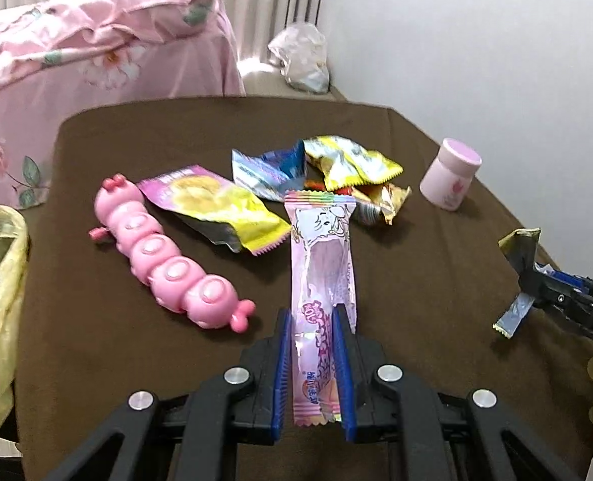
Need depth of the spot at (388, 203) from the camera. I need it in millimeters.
Its depth is about 261 millimeters.
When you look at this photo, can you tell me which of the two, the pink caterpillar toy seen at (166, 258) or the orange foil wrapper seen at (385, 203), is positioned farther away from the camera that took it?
The orange foil wrapper is further.
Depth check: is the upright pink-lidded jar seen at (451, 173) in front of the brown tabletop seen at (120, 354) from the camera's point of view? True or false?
false
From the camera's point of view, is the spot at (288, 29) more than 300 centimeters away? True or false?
false
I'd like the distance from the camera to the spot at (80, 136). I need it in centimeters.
The camera is 28.9 centimeters from the spot at (80, 136).
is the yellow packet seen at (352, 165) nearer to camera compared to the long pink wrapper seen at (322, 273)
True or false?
false
